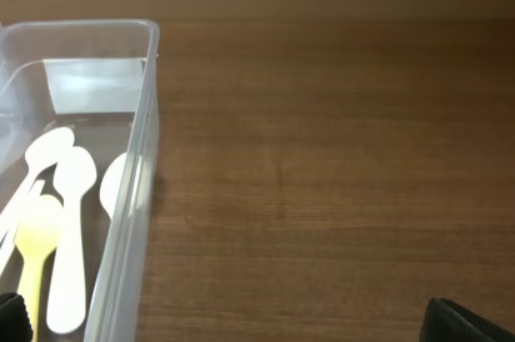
**Must the jaws be moved left so they line up with the white spoon at column 74, row 175? Return a boolean.**
true

**How far apart are the fingertips and the yellow spoon at column 38, row 232?**
23.2 cm

**Where along the depth axis is the white spoon at column 74, row 175, counting from the camera?**
32.6 cm

